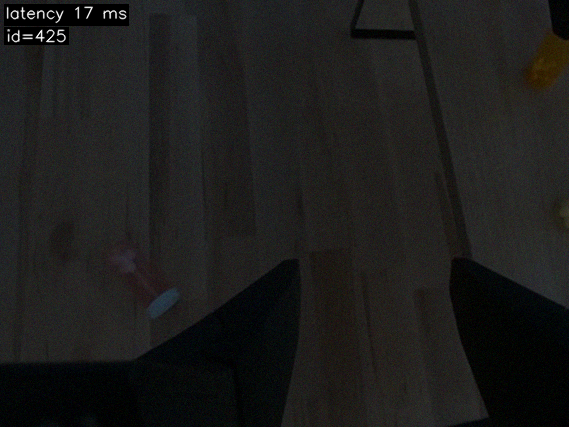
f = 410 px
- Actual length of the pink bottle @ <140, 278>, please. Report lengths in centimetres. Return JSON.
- {"answer_cm": 6.9}
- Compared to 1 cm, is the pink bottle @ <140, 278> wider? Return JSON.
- {"answer": true}
